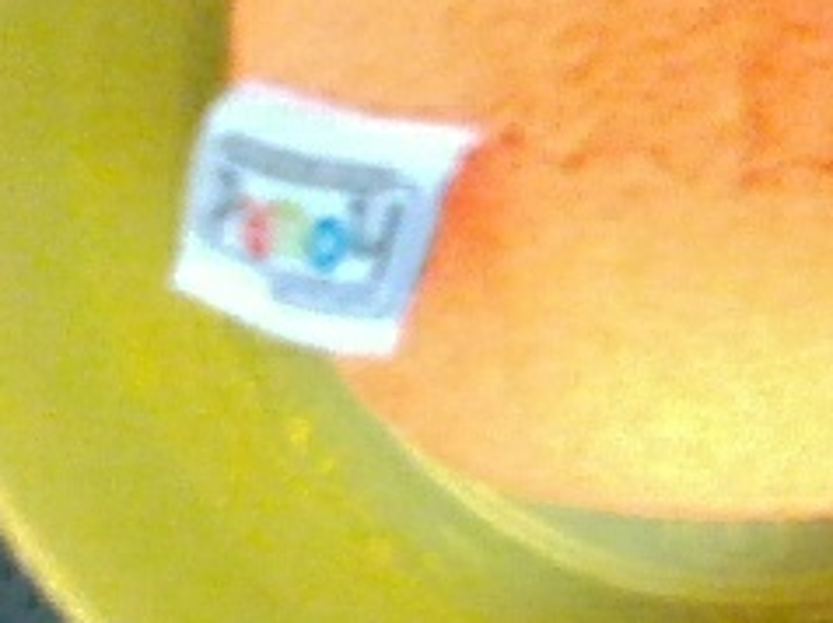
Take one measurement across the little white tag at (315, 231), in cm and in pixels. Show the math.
True size ≈ 1.5 cm
Edges: (292, 342), (342, 110)
Size in the image = √((342 - 292)² + (342 - 110)²) = 237 px
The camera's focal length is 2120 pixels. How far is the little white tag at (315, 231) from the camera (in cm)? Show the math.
Distance = focal length × true size / size in the image = 2120 × 1.5 / 237 = 13.4 cm
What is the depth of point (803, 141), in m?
0.124
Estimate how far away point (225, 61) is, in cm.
18.2
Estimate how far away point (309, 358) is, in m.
0.182
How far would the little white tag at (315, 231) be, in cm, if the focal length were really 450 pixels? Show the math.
Distance = focal length × true size / size in the image = 450 × 1.5 / 237 = 2.8 cm
